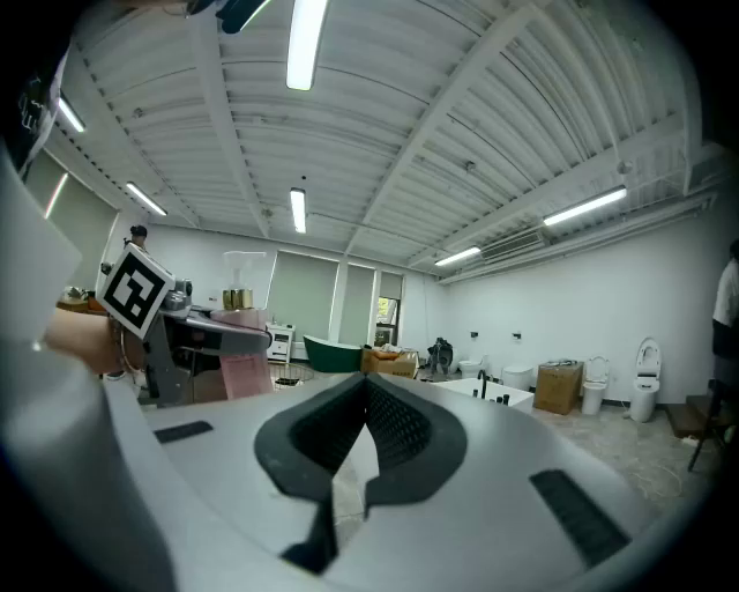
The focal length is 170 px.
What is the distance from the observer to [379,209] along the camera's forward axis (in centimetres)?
261.9

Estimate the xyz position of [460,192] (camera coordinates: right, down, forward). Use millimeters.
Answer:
(1190, -1287, 1968)

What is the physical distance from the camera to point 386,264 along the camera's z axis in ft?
15.223

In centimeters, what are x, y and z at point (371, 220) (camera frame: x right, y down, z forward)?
(2.7, -122.7, 292.7)

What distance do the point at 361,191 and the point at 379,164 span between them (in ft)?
1.758

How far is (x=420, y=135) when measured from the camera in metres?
1.176

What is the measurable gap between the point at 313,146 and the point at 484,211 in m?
2.448

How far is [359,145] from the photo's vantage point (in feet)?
4.972

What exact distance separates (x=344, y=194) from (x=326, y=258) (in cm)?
204.4

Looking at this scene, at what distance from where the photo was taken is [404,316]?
4.522 m

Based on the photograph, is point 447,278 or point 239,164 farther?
point 447,278

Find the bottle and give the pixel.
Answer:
(243, 374)

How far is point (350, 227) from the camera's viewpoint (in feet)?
10.585

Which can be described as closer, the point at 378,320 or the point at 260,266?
the point at 260,266

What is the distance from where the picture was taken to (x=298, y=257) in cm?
399.3

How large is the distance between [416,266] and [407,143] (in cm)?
344.4

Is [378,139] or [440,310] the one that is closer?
[378,139]

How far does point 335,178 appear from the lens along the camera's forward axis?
2.035 m
